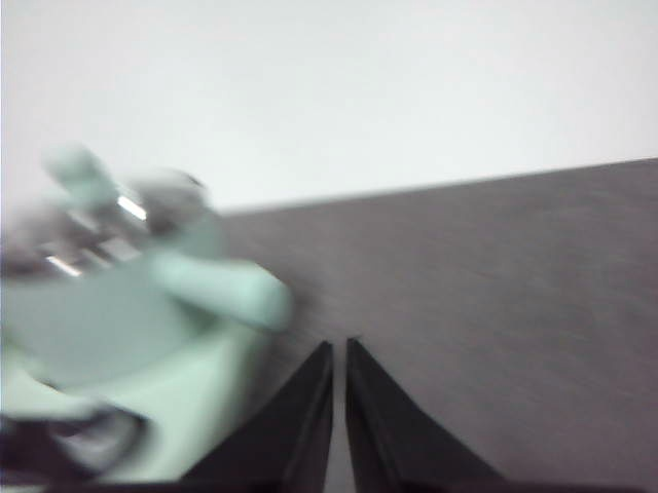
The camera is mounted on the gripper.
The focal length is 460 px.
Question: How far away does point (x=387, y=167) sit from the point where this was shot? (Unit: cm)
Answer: Roughly 71.6 centimetres from the viewpoint.

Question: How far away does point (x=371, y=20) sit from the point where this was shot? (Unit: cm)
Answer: Roughly 62.6 centimetres from the viewpoint.

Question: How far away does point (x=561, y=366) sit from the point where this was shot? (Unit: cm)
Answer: Roughly 32.0 centimetres from the viewpoint.

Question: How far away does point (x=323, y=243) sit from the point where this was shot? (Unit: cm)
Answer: Roughly 57.0 centimetres from the viewpoint.

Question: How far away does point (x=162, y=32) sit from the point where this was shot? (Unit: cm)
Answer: Roughly 65.9 centimetres from the viewpoint.

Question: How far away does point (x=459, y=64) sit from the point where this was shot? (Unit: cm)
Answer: Roughly 64.1 centimetres from the viewpoint.

